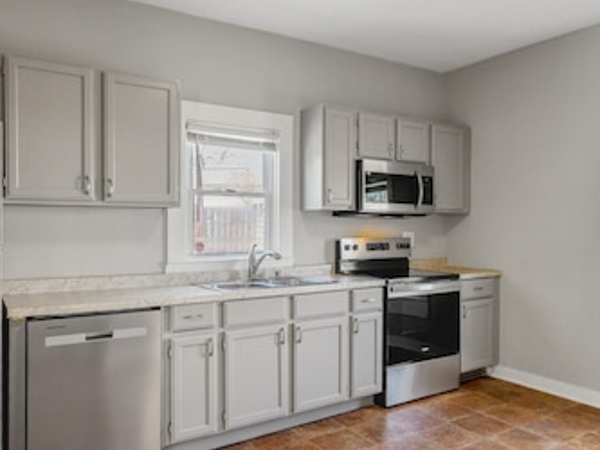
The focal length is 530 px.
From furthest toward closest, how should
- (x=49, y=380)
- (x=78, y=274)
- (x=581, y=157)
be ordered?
(x=581, y=157) → (x=78, y=274) → (x=49, y=380)

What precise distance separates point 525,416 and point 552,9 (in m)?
2.77

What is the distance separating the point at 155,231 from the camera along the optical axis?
11.5 feet

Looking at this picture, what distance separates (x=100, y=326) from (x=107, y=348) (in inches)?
4.6

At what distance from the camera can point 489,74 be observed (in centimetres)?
459

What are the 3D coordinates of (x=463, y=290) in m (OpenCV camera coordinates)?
(1.34, 0.54, 4.17)

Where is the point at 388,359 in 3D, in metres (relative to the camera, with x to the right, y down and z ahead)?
(0.65, 0.98, 3.73)

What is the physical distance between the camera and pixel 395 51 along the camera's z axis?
4446mm

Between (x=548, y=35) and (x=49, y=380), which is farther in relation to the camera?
(x=548, y=35)

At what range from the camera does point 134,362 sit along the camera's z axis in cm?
272

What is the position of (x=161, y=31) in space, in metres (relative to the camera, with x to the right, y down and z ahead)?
(-0.90, -1.26, 3.61)

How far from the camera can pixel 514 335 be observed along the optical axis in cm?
427

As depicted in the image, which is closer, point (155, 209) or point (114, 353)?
point (114, 353)

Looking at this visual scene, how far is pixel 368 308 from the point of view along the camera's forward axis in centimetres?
366

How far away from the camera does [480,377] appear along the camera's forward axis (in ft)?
14.4

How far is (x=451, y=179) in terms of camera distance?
15.1 ft

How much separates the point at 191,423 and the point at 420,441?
4.47 ft

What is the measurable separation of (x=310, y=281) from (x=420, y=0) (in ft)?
6.54

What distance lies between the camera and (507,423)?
3.33m

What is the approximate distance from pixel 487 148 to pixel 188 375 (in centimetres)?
320

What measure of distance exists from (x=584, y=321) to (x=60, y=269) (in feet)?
11.8

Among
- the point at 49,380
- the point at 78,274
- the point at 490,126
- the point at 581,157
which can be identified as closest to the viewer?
the point at 49,380

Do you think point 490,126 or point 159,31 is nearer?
point 159,31
